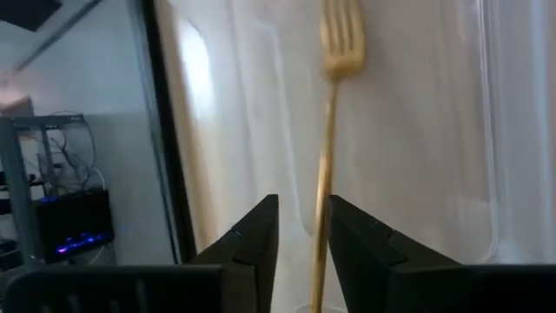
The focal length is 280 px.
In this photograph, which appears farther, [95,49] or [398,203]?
[95,49]

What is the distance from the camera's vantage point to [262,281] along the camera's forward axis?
0.064 meters

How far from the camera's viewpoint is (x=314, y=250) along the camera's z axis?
205 millimetres

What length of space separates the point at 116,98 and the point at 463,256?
7.920 feet

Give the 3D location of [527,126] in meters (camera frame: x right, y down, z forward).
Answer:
(0.114, -0.015, 0.128)

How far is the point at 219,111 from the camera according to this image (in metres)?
0.245

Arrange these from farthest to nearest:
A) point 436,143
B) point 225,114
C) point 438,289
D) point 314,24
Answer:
point 225,114 > point 314,24 > point 436,143 > point 438,289

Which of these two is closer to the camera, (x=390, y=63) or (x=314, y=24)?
(x=390, y=63)

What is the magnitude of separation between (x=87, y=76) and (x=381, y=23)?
2799 millimetres

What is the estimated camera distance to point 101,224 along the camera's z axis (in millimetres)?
2426

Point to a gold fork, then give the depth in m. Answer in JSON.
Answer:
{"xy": [328, 130], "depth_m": 0.180}

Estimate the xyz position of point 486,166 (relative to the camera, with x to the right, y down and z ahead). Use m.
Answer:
(0.104, 0.004, 0.139)

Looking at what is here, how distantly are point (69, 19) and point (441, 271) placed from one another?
3.158 m

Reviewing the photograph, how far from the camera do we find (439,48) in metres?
0.143

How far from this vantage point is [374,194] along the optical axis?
176mm

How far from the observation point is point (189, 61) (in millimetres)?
256

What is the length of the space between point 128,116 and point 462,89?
226.7 centimetres

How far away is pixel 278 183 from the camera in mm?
220
